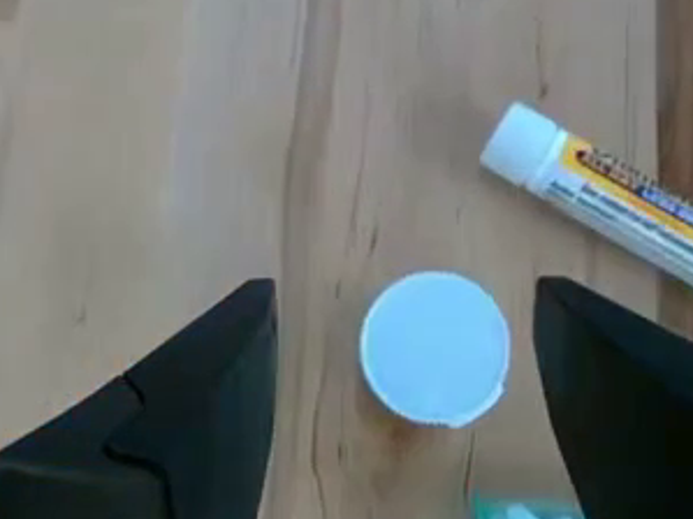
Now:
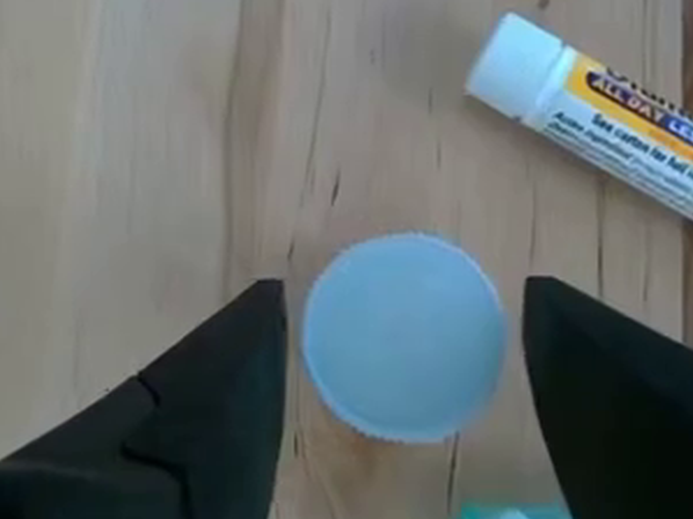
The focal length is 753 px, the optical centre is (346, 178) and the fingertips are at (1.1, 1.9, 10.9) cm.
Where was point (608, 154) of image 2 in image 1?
[594, 215]
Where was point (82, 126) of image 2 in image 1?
[167, 185]
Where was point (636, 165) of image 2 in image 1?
[616, 225]
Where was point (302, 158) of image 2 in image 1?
[347, 214]
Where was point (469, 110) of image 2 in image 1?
[483, 178]
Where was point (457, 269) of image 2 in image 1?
[476, 303]
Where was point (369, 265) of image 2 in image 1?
[412, 293]
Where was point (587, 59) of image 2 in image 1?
[577, 139]
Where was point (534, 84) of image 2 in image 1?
[535, 159]
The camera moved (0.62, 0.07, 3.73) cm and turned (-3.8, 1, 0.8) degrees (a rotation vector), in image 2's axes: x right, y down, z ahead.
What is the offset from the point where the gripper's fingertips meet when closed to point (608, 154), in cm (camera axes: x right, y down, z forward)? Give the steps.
Match in image 1: (594, 215)
Lens distortion: small
Without the rotation = (594, 215) rotated by (3.8, -1, -0.8) degrees = (579, 162)
Disparity in x = 579 - 608 = -29 px
Pixels from centre = 579 - 346 = 233 px
Depth = (focal length * move right - pixels from centre * move ahead) / disparity = (753 * 0.62 - 233 * 3.73) / (-29) = (466.86 - 869.09) / (-29) = -402.23 / (-29) = 13.9 cm
Right of the camera = (x - centre x) * depth / focal length = (608 - 346) * 13.9 / 753 = 4.8 cm
Down from the camera = (y - centre y) * depth / focal length = (154 - 178) * 13.9 / 753 = -0.4 cm
From the fingertips = (right, down, depth) - fingertips = (4.8, -0.4, 13.9) - (1.1, 1.9, 10.9) = (3.7, -2.3, 3.0) cm
Would closing now pinch that exact spot? no
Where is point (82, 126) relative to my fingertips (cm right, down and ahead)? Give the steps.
Match in image 1: (167, 185)
Lens distortion: small
Without the rotation = (167, 185) rotated by (3.8, -1, -0.8) degrees = (153, 138)
Disparity in x = 153 - 82 = 71 px
Pixels from centre = 153 - 346 = -193 px
Depth = (focal length * move right - pixels from centre * move ahead) / disparity = (753 * 0.62 - (-193) * 3.73) / 71 = (466.86 - (-719.89)) / 71 = 1186.75 / 71 = 16.7 cm
Right of the camera = (x - centre x) * depth / focal length = (82 - 346) * 16.7 / 753 = -5.9 cm
Down from the camera = (y - centre y) * depth / focal length = (126 - 178) * 16.7 / 753 = -1.2 cm
From the fingertips = (right, down, depth) - fingertips = (-5.9, -1.2, 16.7) - (1.1, 1.9, 10.9) = (-7.0, -3.1, 5.8) cm
Would closing now pinch that exact spot? no
